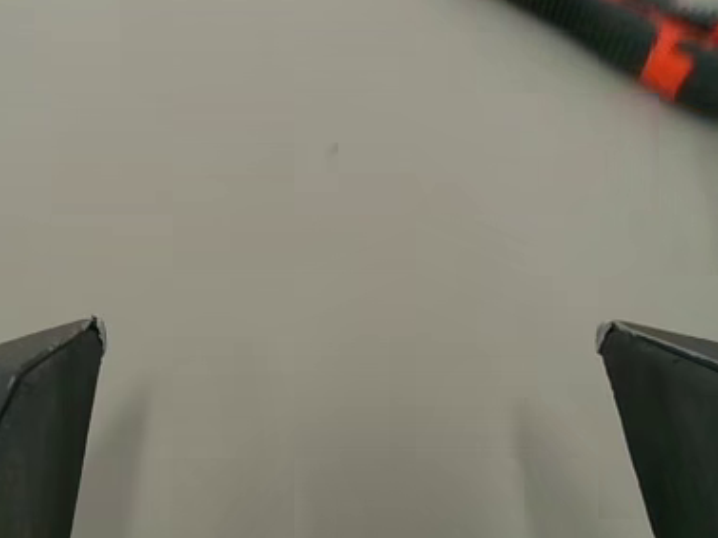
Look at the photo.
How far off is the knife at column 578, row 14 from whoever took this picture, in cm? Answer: 25 cm
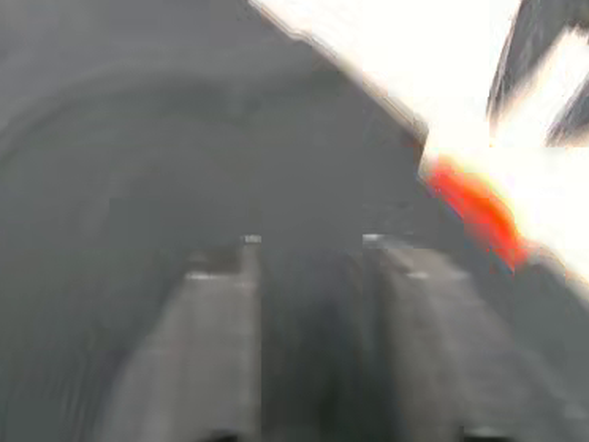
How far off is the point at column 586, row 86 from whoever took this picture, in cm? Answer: 18 cm
